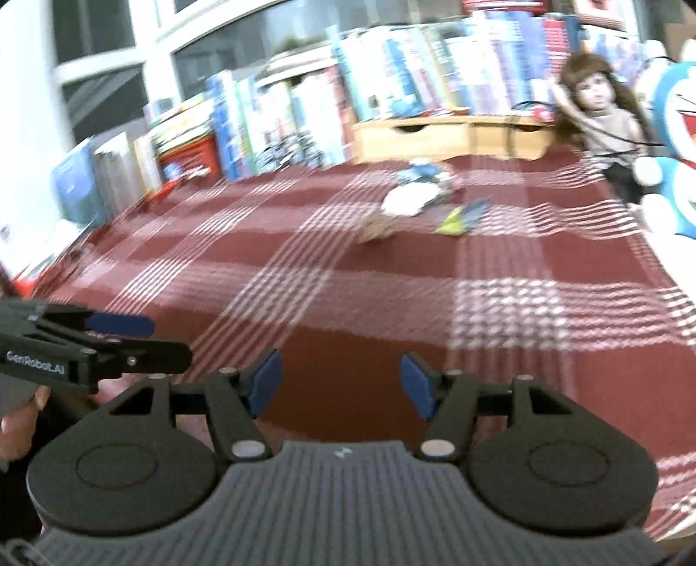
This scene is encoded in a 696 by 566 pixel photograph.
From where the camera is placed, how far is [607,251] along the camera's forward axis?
24.3cm

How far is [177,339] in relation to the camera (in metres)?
0.264

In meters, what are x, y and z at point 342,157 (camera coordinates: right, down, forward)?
(-0.004, -0.274, 0.711)

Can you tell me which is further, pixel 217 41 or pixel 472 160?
pixel 217 41

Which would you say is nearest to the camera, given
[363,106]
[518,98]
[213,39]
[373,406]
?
[373,406]

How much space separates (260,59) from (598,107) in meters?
0.980

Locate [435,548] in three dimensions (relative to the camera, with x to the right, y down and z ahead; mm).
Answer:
(13, 39, 33)

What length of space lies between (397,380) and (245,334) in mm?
131

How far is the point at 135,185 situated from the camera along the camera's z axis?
0.734 m

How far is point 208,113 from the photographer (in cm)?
70.6

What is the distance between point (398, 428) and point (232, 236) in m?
0.357

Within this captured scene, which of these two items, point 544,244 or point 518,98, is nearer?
point 544,244

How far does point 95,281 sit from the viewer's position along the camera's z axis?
409mm

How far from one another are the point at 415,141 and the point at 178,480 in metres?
0.678

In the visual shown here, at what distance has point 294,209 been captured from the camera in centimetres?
47.9

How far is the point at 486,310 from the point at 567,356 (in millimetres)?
73

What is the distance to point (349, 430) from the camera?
16.9cm

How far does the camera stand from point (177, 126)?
748 millimetres

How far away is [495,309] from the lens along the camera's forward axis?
0.733ft

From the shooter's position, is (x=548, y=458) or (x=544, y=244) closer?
(x=548, y=458)

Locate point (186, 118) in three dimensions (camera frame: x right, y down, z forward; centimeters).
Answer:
(-42.5, -42.9, 73.0)

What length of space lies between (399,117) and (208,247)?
0.466 metres

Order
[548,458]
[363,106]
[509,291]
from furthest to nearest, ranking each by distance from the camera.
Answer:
[363,106], [509,291], [548,458]
